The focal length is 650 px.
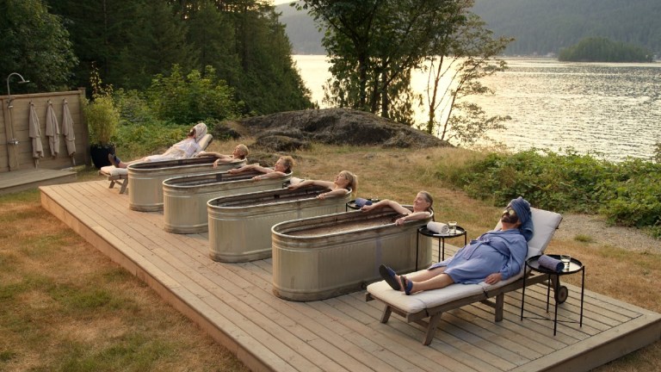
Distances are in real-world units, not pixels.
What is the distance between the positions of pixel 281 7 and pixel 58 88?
1808 inches

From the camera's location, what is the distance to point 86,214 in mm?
9984

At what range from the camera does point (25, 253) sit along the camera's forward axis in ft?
29.0

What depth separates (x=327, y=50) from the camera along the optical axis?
3119 centimetres

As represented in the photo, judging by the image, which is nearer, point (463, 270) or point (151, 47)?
point (463, 270)

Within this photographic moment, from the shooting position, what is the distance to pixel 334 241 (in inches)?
252

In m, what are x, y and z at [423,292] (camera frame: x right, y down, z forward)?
(0.81, 0.93, 5.64)

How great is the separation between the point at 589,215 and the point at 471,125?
28.1 m

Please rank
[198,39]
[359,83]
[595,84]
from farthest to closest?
[595,84], [198,39], [359,83]

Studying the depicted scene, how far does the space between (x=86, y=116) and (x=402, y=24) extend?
19.5 metres

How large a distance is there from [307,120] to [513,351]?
16.5 meters

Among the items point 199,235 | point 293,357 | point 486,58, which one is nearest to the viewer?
point 293,357

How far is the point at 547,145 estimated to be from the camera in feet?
120

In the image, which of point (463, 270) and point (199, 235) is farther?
point (199, 235)

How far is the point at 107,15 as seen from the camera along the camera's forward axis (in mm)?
39406

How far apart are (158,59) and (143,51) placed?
1.42 meters

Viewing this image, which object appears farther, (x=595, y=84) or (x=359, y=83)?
(x=595, y=84)

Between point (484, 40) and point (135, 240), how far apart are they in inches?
1328

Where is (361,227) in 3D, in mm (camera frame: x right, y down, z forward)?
(339, 464, 7188)

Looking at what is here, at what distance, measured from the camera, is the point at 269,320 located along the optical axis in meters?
6.01

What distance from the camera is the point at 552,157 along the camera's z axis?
571 inches

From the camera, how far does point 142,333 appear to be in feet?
20.4

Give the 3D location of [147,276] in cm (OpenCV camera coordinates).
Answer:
(-210, 104, 741)
